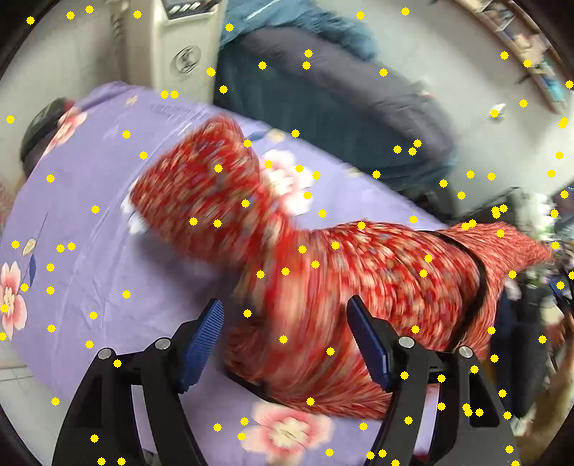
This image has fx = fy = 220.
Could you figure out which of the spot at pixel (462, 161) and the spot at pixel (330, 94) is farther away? The spot at pixel (462, 161).
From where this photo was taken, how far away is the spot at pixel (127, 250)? Approx. 303 millimetres.
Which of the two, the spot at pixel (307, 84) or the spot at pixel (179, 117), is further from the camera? The spot at pixel (307, 84).
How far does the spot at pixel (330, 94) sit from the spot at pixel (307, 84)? Approx. 126 millimetres.
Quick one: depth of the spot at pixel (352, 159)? Approx. 1008 millimetres.
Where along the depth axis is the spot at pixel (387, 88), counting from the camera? Approx. 827 millimetres.
